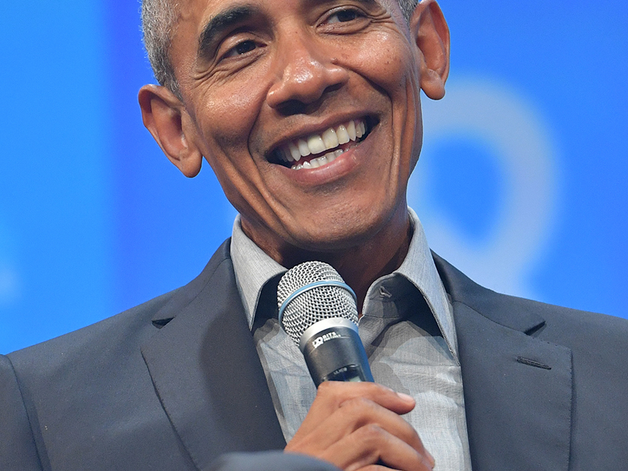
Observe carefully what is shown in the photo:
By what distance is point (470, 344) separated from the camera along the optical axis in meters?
3.81

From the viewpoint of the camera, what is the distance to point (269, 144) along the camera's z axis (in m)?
3.58

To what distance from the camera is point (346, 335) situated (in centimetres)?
286

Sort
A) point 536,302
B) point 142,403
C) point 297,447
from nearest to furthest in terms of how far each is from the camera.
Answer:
point 297,447 < point 142,403 < point 536,302

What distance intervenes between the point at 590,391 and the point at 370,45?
2.22 feet

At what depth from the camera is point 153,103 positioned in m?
3.99

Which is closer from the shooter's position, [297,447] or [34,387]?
[297,447]

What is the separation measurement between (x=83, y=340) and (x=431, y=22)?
2.94 feet

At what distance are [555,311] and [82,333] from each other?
893mm

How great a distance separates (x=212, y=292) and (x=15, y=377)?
0.39m

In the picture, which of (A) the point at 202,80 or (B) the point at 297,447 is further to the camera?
(A) the point at 202,80

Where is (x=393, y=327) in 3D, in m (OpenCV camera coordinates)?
(0.13, 0.15, 3.86)

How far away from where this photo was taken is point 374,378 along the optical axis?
12.3 ft

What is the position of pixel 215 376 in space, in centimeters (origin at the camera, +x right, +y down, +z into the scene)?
(-15, 21, 353)

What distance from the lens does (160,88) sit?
392cm

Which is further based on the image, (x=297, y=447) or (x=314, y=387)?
(x=314, y=387)

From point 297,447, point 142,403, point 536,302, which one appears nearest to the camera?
point 297,447

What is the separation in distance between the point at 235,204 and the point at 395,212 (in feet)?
0.88

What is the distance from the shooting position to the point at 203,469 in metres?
3.34

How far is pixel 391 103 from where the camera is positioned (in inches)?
145

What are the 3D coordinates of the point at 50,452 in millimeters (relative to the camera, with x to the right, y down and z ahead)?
(-384, 317, 3436)

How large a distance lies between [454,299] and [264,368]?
490 millimetres

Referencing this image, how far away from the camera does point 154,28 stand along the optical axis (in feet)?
12.8
